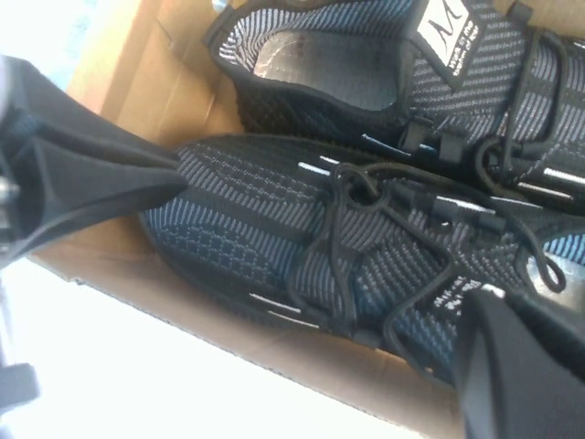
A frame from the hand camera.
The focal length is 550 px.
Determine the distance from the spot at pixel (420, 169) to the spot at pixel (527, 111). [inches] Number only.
2.2
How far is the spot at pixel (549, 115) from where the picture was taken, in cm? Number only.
25.4
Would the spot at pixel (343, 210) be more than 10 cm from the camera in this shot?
Yes.
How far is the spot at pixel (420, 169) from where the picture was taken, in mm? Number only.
255
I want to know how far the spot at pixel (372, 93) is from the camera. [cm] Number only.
27.1
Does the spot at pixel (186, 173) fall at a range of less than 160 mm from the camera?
No.
